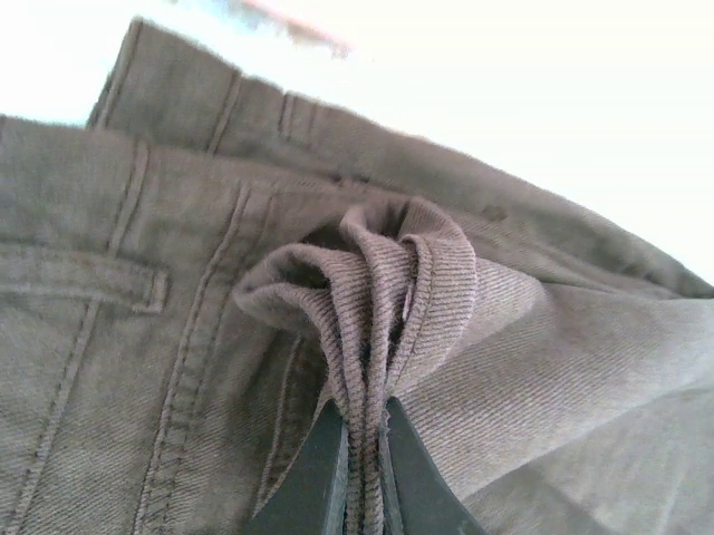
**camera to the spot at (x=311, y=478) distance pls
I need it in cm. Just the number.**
6.2

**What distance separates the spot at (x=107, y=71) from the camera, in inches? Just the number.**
5.6

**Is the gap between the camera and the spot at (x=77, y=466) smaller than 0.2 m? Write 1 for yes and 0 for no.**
1

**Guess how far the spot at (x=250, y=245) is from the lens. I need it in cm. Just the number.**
13.6

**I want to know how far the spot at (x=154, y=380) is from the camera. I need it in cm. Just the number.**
13.0

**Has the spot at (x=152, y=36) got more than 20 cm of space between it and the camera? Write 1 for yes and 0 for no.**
0

